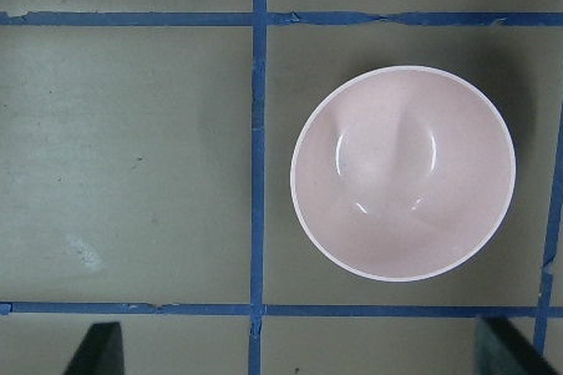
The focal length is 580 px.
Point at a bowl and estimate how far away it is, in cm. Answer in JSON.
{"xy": [402, 165], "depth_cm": 45.0}
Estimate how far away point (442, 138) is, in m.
0.436
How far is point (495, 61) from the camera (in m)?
0.436
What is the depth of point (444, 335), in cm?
48.5
